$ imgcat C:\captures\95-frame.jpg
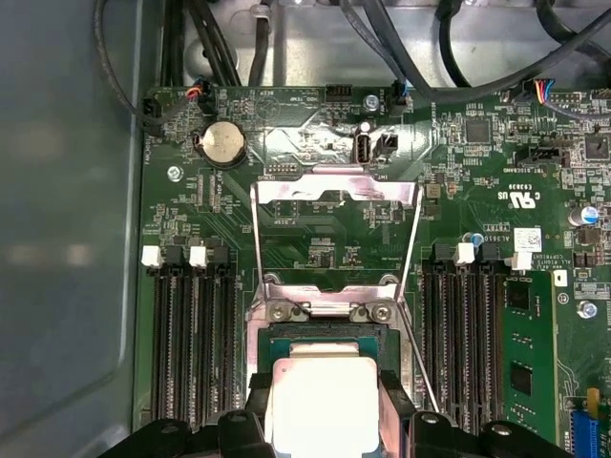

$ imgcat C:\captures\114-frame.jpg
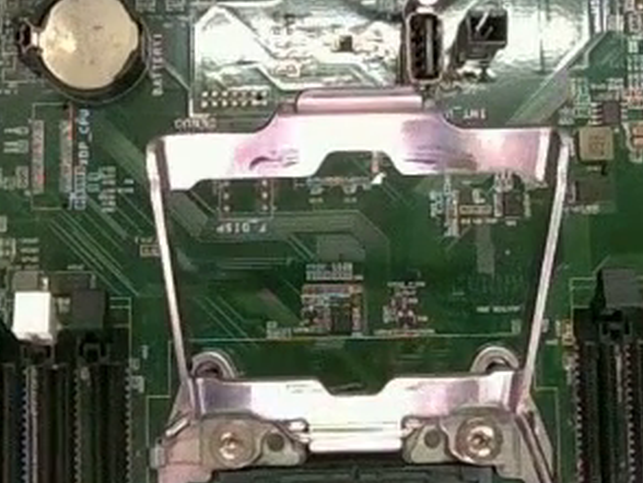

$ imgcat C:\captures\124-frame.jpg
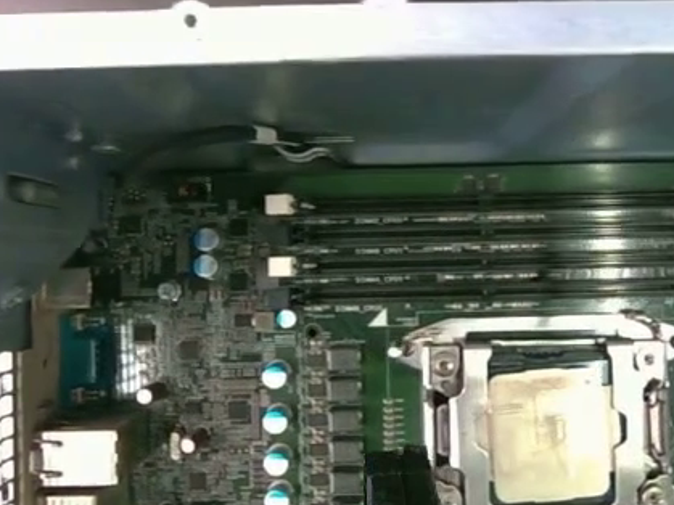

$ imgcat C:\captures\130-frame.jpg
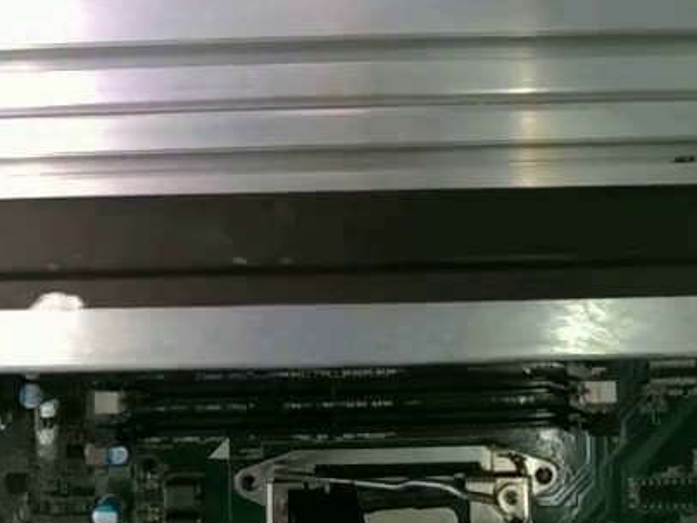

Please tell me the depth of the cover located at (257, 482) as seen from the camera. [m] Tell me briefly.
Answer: It's roughly 0.217 meters from the lens.
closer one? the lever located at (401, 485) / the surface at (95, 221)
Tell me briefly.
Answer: I'd say the surface at (95, 221).
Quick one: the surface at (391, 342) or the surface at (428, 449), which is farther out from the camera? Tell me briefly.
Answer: I'd go with the surface at (428, 449).
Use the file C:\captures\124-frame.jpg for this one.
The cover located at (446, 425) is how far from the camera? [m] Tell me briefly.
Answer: I'd say 0.215 meters.
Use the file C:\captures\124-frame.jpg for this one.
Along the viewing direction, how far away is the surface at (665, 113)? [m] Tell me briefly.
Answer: Depth: 0.156 meters.
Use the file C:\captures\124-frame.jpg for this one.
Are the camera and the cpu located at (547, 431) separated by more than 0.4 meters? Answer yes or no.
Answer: no
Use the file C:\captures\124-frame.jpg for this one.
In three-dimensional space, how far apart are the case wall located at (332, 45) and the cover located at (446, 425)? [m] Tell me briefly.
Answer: It's about 0.168 meters.
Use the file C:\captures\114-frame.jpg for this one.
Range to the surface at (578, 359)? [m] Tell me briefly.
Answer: 0.168 meters.
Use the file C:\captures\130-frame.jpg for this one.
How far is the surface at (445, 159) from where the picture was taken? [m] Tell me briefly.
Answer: Roughly 0.257 meters.
